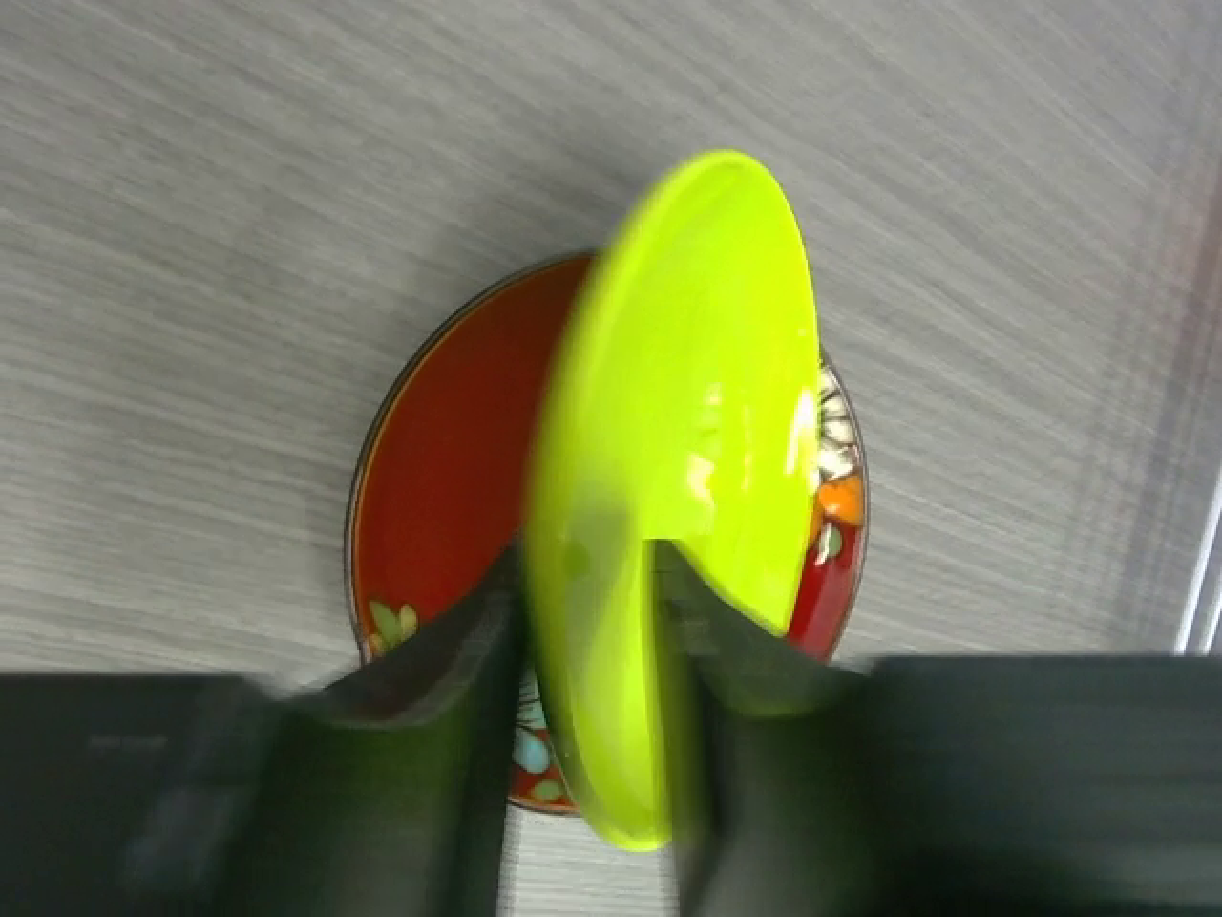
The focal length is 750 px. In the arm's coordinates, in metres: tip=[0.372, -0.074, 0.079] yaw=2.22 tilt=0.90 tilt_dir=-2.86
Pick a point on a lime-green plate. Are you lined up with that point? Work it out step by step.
Lime-green plate: at (680, 405)
Where the gripper would land, going straight down: (596, 554)
Offset right in the image ≈ 0.029 m
Offset up in the image ≈ 0.030 m
Image right, in the arm's axes = (cos(yaw), sin(yaw)) = (cos(2.22), sin(2.22)) = (-0.605, 0.797)
Image up, in the arm's axes = (-sin(yaw), cos(yaw)) = (-0.797, -0.605)
Move = offset right * image right + offset up * image up = 0.029 * (-0.605, 0.797) + 0.030 * (-0.797, -0.605) = (-0.041, 0.005) m
Target = tip + move = (0.372, -0.074) + (-0.041, 0.005) = (0.331, -0.069) m
Length of the move = sqrt((-0.041)^2 + 0.005^2) = 0.041 m
Lined up (within 0.02 m)? 0.041 >= 0.02, so no
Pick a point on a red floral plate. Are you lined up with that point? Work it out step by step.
Red floral plate: at (434, 505)
Where the gripper would land, going straight down: (596, 554)
Offset right in the image ≈ -0.022 m
Offset up in the image ≈ 0.006 m
Image right, in the arm's axes = (cos(yaw), sin(yaw)) = (cos(2.22), sin(2.22)) = (-0.605, 0.797)
Image up, in the arm's axes = (-sin(yaw), cos(yaw)) = (-0.797, -0.605)
Move = offset right * image right + offset up * image up = -0.022 * (-0.605, 0.797) + 0.006 * (-0.797, -0.605) = (0.009, -0.021) m
Target = tip + move = (0.372, -0.074) + (0.009, -0.021) = (0.381, -0.095) m
Length of the move = sqrt(0.009^2 + (-0.021)^2) = 0.023 m
Lined up (within 0.02 m)? 0.023 >= 0.02, so no
